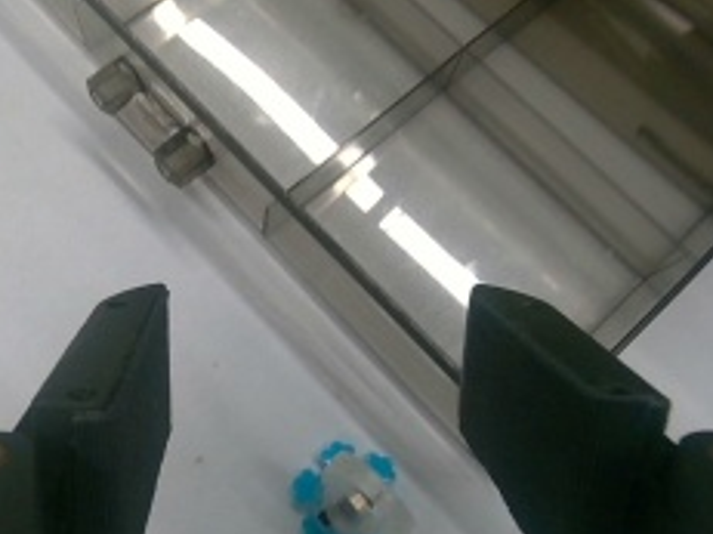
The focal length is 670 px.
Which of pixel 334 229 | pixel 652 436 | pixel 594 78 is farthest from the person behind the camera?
pixel 594 78

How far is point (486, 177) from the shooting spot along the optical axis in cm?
18.8

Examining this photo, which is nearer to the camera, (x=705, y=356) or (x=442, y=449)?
(x=442, y=449)

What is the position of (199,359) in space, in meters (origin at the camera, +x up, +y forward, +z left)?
(-0.022, 0.154, 0.037)

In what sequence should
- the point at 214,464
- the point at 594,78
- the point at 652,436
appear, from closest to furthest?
the point at 652,436 → the point at 214,464 → the point at 594,78

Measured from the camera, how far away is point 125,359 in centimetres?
7.3

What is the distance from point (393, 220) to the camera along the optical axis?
0.18 m

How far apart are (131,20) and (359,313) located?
0.10m

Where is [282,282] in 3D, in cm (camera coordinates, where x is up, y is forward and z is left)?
(-0.4, 16.5, 1.9)

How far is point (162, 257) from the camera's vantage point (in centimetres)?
16.0

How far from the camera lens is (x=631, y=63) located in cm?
20.7

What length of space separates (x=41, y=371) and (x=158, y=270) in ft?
0.12

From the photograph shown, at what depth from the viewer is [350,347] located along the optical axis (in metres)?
0.16

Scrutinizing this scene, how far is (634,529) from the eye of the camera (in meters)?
0.07

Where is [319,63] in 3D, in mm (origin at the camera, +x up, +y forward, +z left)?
(56, 189, 11)

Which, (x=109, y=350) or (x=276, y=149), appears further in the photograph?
(x=276, y=149)

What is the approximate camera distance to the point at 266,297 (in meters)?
0.16

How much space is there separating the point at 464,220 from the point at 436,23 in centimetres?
6.1

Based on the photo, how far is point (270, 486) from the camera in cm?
14.8

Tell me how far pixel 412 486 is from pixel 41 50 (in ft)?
0.48

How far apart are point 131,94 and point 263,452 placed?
0.09m

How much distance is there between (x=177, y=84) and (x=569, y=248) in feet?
0.36
